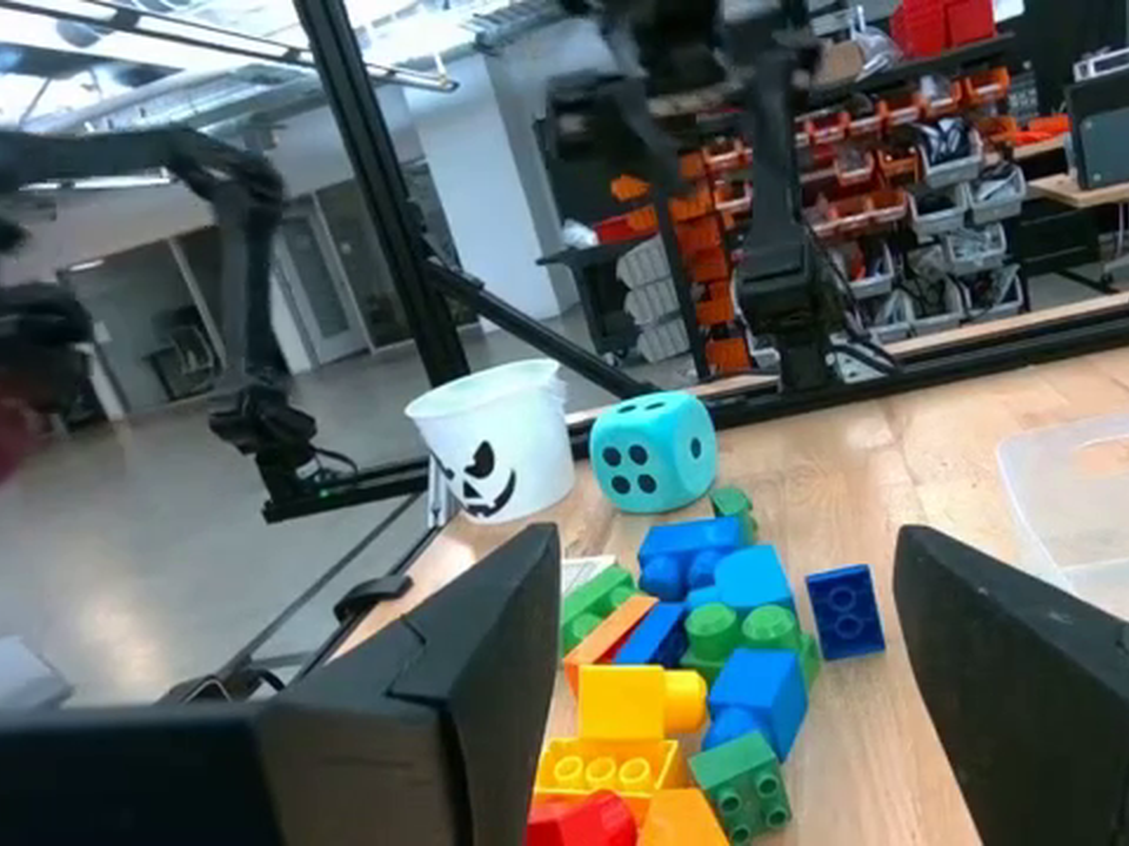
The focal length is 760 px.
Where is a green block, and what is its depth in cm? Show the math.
Position in the image: (735, 771)
Endpoints: (712, 802), (779, 774)
Span in pixels = √((779 - 712)² + (802 - 774)²) = 73 px
Physical span ≈ 2.8 cm
Distance from the camera = focal length · physical span / span in pixels = 760 · 2.8 / 73 = 29.2 cm
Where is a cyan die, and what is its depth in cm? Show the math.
Position in the image: (650, 433)
Endpoints: (591, 452), (716, 452)
Span in pixels = 716 - 591 = 125 px
Physical span ≈ 10.5 cm
Distance from the camera = focal length · physical span / span in pixels = 760 · 10.5 / 125 = 63.8 cm
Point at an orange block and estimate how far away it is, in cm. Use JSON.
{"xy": [603, 642], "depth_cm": 39.8}
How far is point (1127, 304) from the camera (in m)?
0.762
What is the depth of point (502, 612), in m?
0.076
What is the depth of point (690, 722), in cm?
34.4
